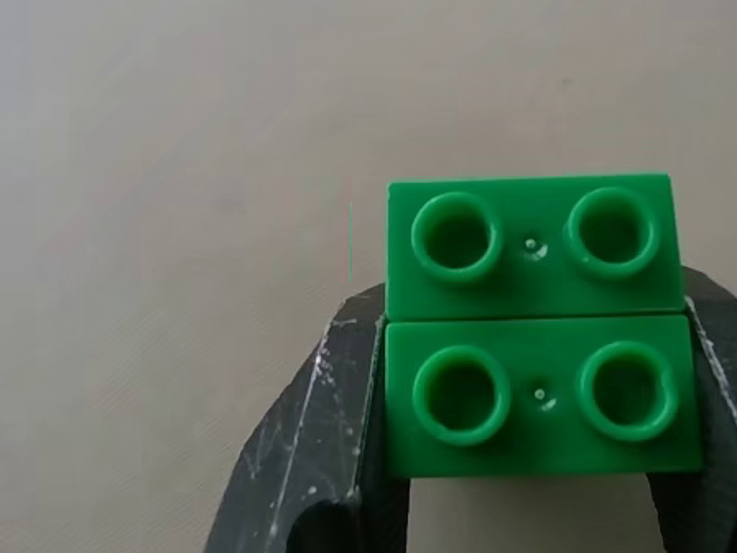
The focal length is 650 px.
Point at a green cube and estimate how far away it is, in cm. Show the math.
Location: (540, 395)
Edge pixels: (385, 401), (693, 392)
Apparent span = sqrt((693 - 385)^2 + (401 - 392)^2) = 308 px
Physical span: about 3.4 cm
Depth = focal length * physical span / apparent span = 650 * 3.4 / 308 = 7.2 cm
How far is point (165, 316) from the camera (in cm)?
11.7
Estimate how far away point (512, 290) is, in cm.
7.6
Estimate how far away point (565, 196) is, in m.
0.078
